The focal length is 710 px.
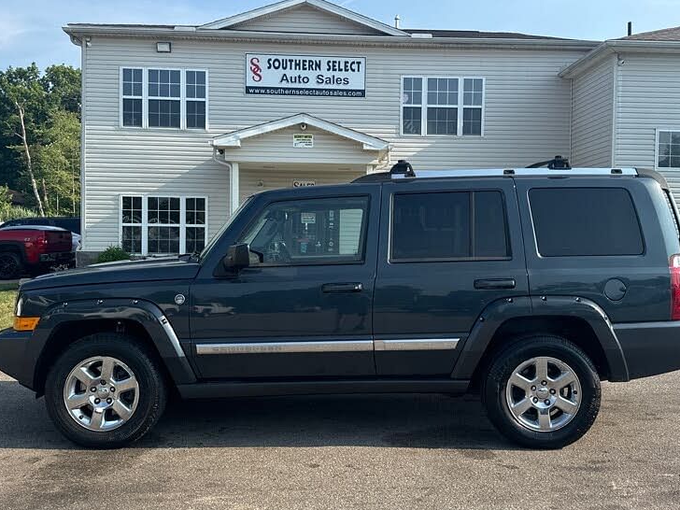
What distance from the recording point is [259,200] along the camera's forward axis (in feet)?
16.9

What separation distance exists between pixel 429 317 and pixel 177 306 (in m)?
1.76

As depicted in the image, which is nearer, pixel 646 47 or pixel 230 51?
pixel 646 47

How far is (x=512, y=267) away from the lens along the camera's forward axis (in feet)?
16.2

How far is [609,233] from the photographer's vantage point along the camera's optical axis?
5003mm

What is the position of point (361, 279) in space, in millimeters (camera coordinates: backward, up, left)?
(-4928, -173, -154)

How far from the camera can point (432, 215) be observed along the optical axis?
507cm

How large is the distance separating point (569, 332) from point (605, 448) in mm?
849

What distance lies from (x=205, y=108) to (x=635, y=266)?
14891mm

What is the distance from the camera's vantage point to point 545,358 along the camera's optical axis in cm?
492

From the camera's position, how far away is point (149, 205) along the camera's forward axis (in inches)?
726

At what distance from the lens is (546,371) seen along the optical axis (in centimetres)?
494

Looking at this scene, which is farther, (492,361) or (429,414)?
(429,414)

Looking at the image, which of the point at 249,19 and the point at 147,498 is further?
the point at 249,19

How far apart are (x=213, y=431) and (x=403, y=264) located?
1981mm

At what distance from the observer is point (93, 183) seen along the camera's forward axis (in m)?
18.2

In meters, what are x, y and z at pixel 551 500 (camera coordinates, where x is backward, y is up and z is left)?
(-4.06, -1.42, -1.22)

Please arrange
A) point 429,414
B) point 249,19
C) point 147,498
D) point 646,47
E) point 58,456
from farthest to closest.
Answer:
point 249,19
point 646,47
point 429,414
point 58,456
point 147,498

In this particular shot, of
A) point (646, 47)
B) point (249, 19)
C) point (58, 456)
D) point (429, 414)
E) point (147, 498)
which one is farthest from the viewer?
point (249, 19)

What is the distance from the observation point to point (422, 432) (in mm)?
5379

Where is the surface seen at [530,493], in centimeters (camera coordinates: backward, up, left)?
(-416, -141, -113)

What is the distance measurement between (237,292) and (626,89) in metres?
13.6

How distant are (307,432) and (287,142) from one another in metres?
12.1
